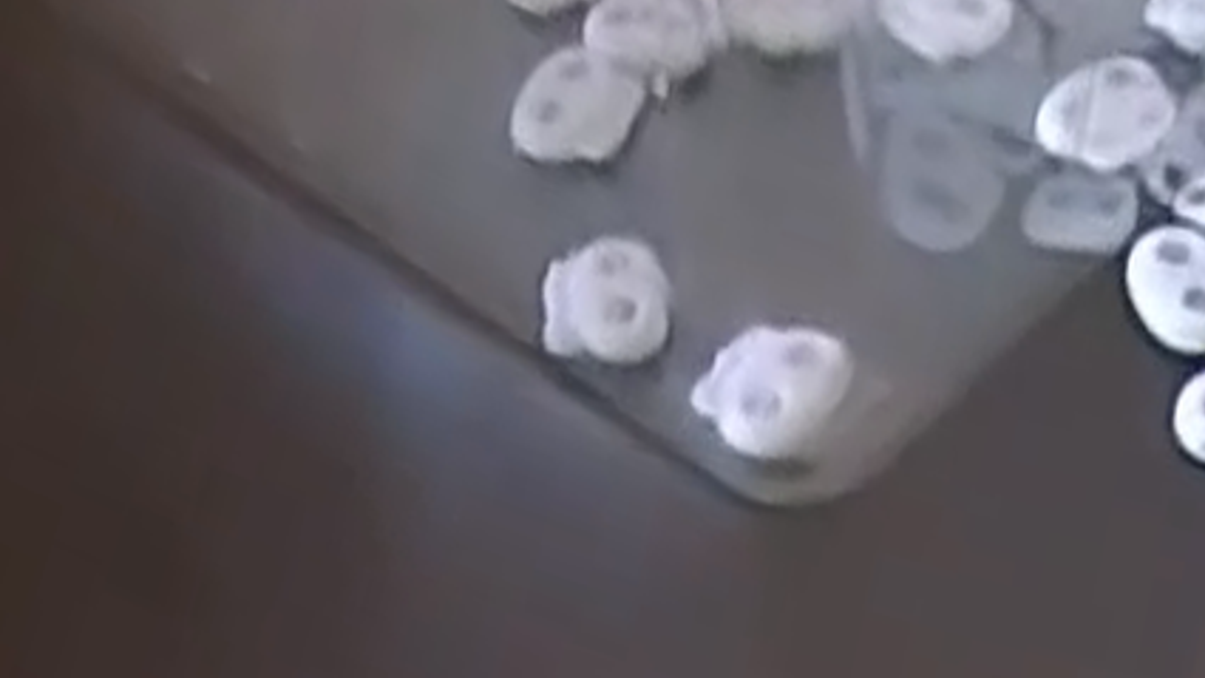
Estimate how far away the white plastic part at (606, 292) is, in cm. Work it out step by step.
Endpoints: (540, 300), (671, 300)
True span ~ 2.0 cm
Apparent span = 671 - 540 = 131 px
Focal length ~ 2260 px
Depth = focal length * true span / apparent span = 2260 * 2.0 / 131 = 34.5 cm
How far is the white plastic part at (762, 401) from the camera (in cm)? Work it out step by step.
Endpoints: (819, 330), (734, 451)
True span ~ 2.2 cm
Apparent span = sqrt((819 - 734)**2 + (451 - 330)**2) = 148 px
Depth = focal length * true span / apparent span = 2260 * 2.2 / 148 = 33.6 cm
